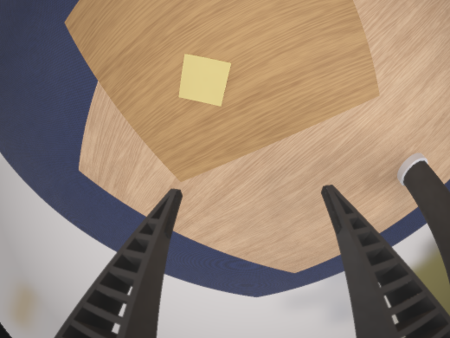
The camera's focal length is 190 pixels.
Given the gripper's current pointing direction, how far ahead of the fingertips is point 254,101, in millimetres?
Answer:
197 millimetres.
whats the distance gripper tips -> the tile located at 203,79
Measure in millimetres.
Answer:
203 millimetres.
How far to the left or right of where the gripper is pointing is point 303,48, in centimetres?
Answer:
Right: 7.3 centimetres.
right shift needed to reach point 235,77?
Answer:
No.
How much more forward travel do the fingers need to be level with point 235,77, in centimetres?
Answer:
19.7 centimetres.
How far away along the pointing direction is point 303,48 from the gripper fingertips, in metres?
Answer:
0.195 metres.
